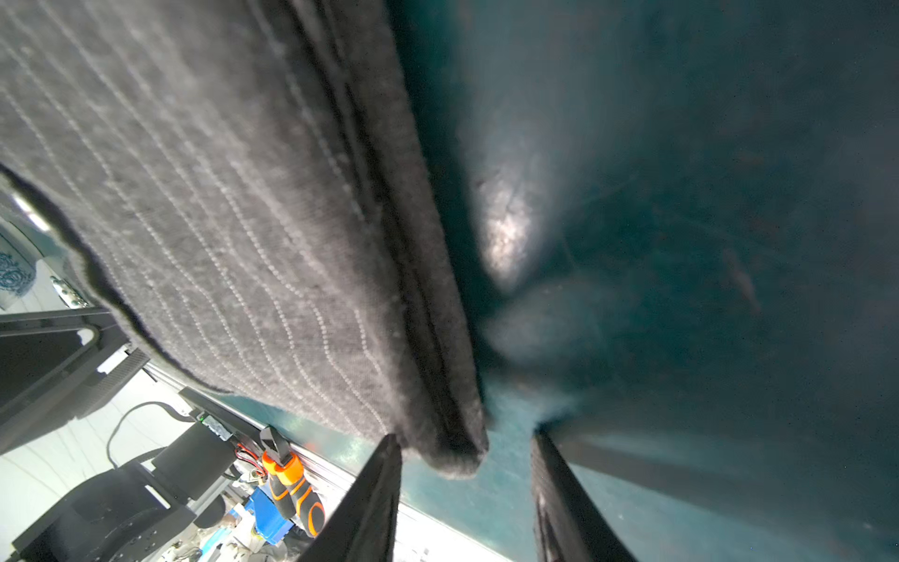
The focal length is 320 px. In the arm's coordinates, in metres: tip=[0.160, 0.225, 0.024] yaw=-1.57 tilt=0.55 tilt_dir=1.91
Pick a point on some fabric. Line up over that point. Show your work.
Fabric: pixel (123, 90)
Where the gripper would land: (451, 452)
Gap right in the picture: about -0.051 m
Gap up in the picture: about 0.089 m
Picture right, in the arm's axes = (cos(yaw), sin(yaw)) = (cos(-1.57), sin(-1.57)) = (0.001, -1.000)
Picture up, in the arm's axes = (-sin(yaw), cos(yaw)) = (1.000, 0.001)
Move = gap right * picture right + gap up * picture up = -0.051 * (0.001, -1.000) + 0.089 * (1.000, 0.001) = (0.089, 0.051) m
Goal = tip + move = (0.160, 0.225) + (0.089, 0.051) = (0.249, 0.276) m
Distance to move = sqrt(0.089^2 + 0.051^2) = 0.103 m
Lined up already (within 0.02 m)? 0.103 >= 0.02, so no
